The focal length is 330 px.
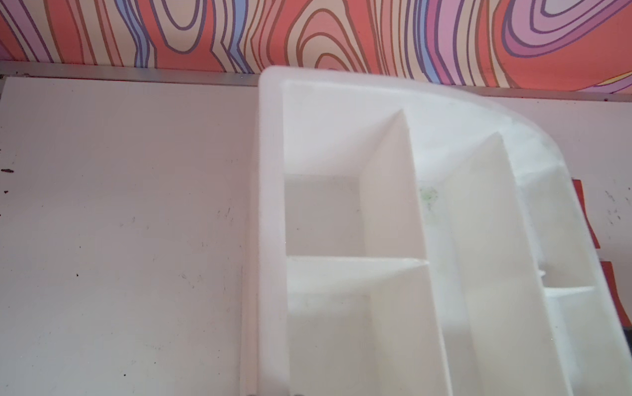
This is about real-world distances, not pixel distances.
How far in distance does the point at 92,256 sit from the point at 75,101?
0.198 m

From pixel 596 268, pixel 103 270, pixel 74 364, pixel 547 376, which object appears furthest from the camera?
pixel 103 270

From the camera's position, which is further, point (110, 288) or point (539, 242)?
point (110, 288)

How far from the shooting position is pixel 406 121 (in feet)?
0.594

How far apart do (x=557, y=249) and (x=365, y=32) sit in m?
0.368

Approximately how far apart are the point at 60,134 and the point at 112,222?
0.428ft

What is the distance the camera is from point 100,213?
0.346 meters

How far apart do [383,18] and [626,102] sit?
44.4cm

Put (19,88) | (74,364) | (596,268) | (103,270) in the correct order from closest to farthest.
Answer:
(596,268) → (74,364) → (103,270) → (19,88)

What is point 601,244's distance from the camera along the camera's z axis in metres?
0.487

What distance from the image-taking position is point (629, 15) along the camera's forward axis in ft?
1.707

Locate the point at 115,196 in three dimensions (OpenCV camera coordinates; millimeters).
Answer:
(-232, -1, 358)

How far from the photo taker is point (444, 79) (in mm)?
568

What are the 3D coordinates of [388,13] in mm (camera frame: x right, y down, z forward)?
(87, -216, 461)

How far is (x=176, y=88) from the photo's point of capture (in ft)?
1.440

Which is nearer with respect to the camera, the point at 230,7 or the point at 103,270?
the point at 103,270

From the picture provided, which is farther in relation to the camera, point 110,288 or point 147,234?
point 147,234

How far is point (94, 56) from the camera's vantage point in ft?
1.421

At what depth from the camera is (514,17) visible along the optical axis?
0.496 m

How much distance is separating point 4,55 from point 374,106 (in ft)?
1.698

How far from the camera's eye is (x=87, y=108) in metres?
0.396

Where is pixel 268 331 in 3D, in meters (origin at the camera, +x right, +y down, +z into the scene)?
(-0.014, 0.038, 0.096)

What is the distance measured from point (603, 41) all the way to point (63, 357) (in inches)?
30.72
